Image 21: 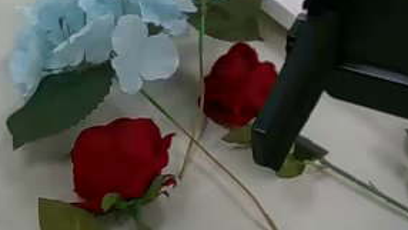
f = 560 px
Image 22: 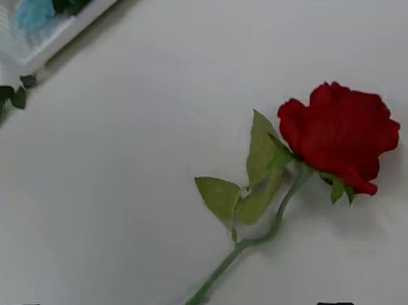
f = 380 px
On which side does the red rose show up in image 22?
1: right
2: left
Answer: 1: right
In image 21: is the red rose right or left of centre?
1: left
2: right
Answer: 1: left
